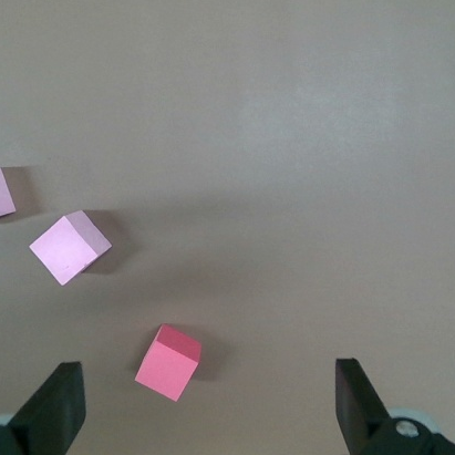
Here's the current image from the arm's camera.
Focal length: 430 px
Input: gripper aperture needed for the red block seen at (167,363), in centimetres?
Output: 6.4 cm
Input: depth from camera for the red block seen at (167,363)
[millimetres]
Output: 529 mm
